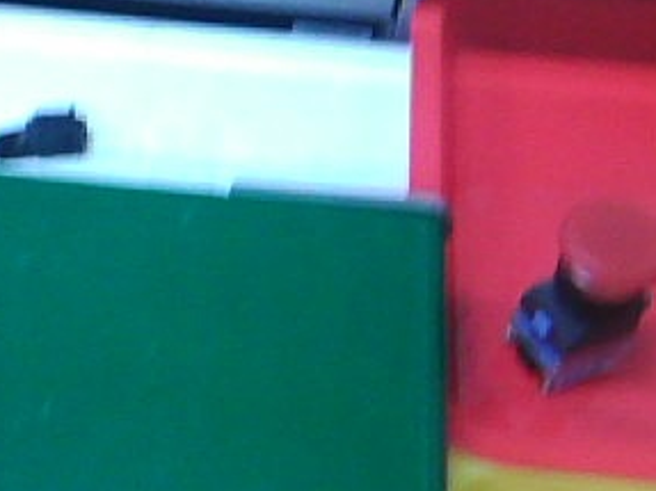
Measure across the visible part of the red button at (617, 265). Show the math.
True size ≈ 3.5 cm
Endpoints: (617, 202), (617, 300)
Size in the image = 300 − 202 = 98 px
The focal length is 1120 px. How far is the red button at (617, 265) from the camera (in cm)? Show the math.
Depth = focal length × true size / size in the image = 1120 × 3.5 / 98 = 40.0 cm
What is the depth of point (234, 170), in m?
0.500
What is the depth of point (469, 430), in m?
0.396
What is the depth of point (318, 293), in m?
0.382
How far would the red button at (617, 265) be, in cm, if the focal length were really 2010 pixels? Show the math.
Depth = focal length × true size / size in the image = 2010 × 3.5 / 98 = 71.8 cm
